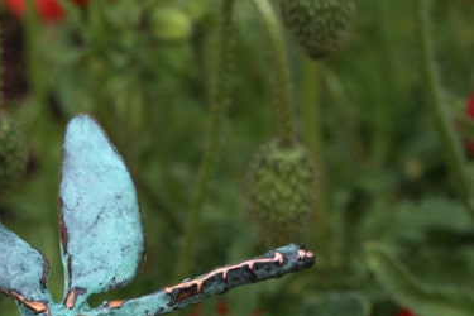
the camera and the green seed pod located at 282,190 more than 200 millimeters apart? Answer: yes
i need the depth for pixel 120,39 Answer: 68.9 centimeters
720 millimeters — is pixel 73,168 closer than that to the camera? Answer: yes
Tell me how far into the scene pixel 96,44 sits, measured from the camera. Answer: 66.2 centimeters
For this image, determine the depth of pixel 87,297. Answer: 34.7 centimeters
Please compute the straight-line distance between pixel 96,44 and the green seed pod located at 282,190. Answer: 16.4 centimeters
